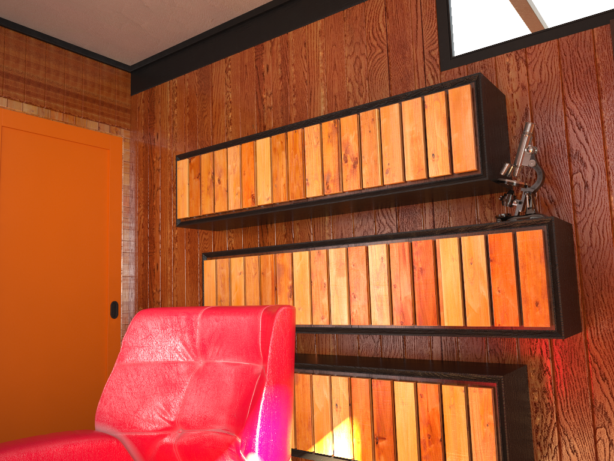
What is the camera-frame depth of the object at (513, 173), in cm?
189.0
